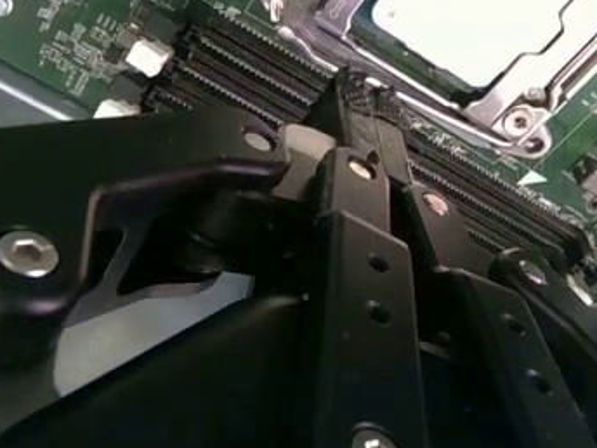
How much distance lies between the surface at column 453, row 96 and the surface at column 429, row 13, point to point? In centimetres, please. Number only. 2.9
Tell me which of the surface at column 511, row 313 and the surface at column 429, row 13 is more distant from the lens. surface at column 429, row 13
Is it the surface at column 526, row 438 or the surface at column 118, row 4 that's closer to the camera? surface at column 526, row 438
What is the distance between the surface at column 589, row 103 and the surface at column 118, row 4, measured point to point? In centimetres, please. Number only. 13.0
Q: distance between the surface at column 240, row 47 and the surface at column 511, row 313? In centimetres, please. Number only. 11.1
